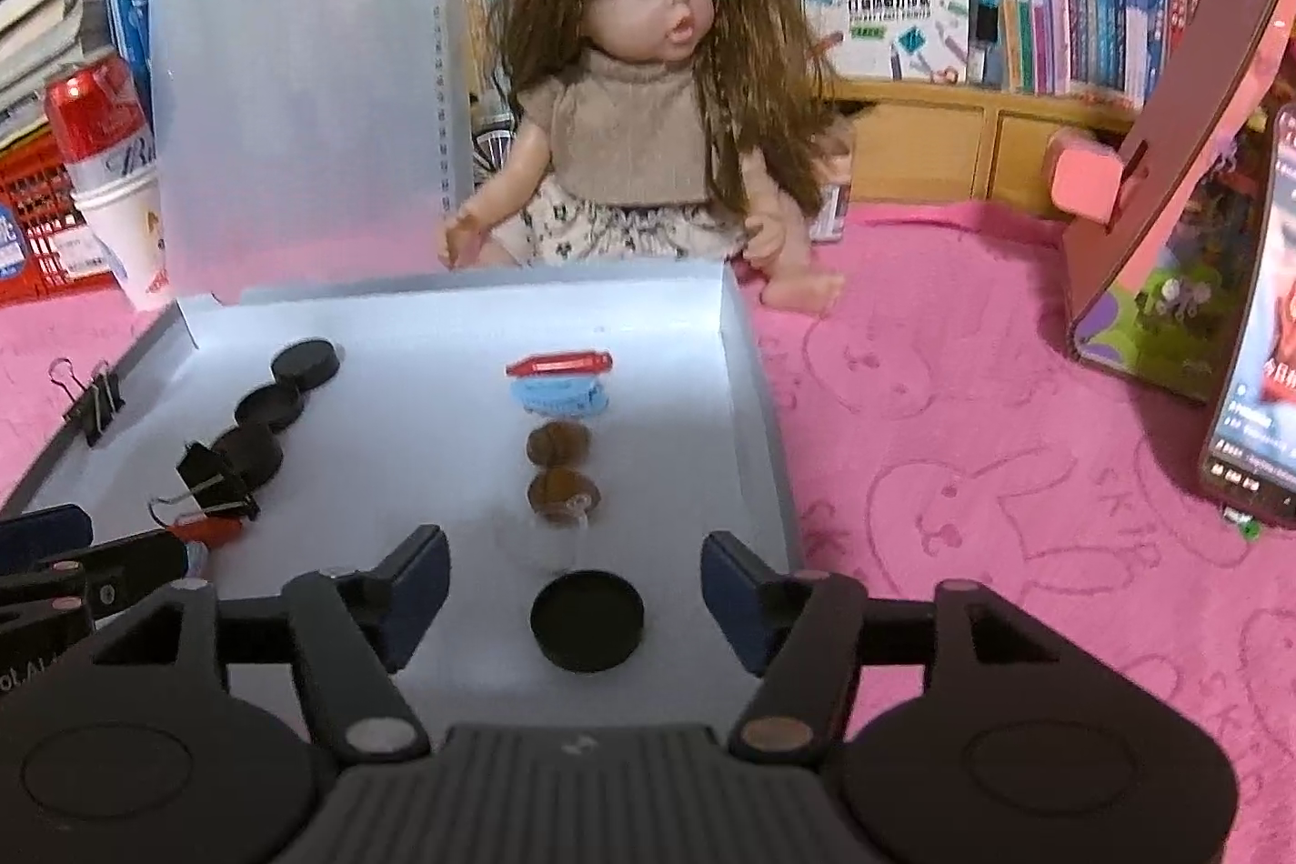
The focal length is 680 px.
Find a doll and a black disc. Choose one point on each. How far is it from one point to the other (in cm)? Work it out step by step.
Doll: pixel (636, 116), depth ~ 32.6 cm
Black disc: pixel (587, 619), depth ~ 19.0 cm
Offset across the image ~ 20.5 cm
Depth offset = 32.6 - 19.0 = 13.6 cm
Straight-line distance = sqrt(offset across the image**2 + depth offset**2) = sqrt(20.5**2 + 13.6**2) = 24.6 cm
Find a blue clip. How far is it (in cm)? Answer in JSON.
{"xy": [557, 397], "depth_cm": 27.1}
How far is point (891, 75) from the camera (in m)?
0.37
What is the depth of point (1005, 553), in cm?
19.6
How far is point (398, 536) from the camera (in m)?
0.23
